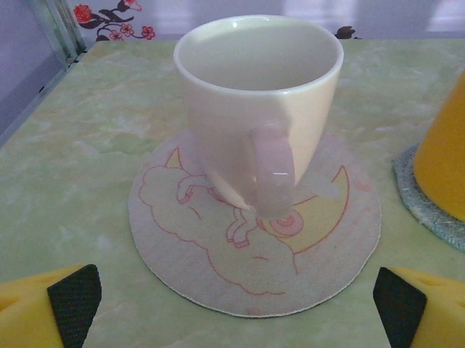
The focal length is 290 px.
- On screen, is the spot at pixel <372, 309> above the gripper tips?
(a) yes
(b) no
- b
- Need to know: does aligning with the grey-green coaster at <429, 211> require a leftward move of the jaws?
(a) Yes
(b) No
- b
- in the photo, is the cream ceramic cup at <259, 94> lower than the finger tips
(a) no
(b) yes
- a
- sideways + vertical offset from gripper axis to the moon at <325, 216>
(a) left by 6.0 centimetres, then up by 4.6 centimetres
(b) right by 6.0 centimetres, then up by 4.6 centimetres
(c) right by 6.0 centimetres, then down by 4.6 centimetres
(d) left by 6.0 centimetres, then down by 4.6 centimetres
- c
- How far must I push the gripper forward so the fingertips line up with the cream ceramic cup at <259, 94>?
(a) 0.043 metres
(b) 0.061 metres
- a
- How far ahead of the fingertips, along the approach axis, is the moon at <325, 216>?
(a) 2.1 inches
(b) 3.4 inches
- b
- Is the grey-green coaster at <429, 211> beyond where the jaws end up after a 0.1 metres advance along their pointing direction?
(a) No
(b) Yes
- a
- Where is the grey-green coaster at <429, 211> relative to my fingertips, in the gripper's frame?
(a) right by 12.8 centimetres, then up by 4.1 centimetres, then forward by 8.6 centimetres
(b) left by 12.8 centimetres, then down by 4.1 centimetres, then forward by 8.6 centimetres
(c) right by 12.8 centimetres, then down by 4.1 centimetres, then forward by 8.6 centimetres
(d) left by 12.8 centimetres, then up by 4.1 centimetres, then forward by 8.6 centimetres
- c
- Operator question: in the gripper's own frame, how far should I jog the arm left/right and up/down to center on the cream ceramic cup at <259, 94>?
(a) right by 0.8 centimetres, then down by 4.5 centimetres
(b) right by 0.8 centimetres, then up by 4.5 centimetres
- b
